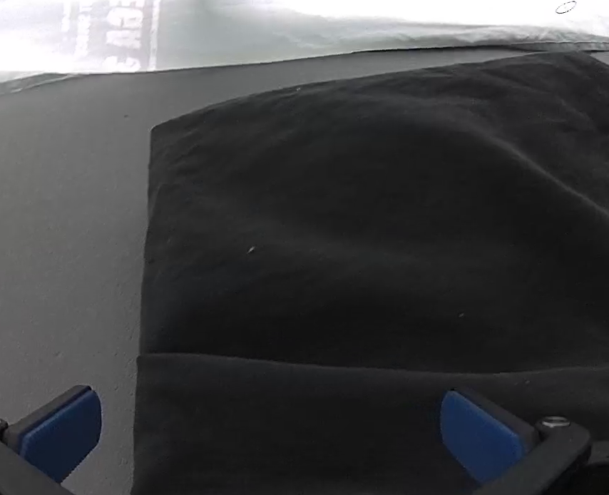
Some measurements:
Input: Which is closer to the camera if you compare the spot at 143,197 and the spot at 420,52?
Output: the spot at 143,197
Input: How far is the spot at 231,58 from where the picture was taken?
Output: roughly 15.3 inches
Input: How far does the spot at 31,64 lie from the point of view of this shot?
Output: roughly 13.8 inches
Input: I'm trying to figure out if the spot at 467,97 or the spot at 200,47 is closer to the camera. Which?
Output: the spot at 467,97
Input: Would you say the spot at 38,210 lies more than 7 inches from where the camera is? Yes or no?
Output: yes
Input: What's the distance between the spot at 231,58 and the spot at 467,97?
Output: roughly 8.1 inches
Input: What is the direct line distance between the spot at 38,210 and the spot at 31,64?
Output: roughly 5.7 inches
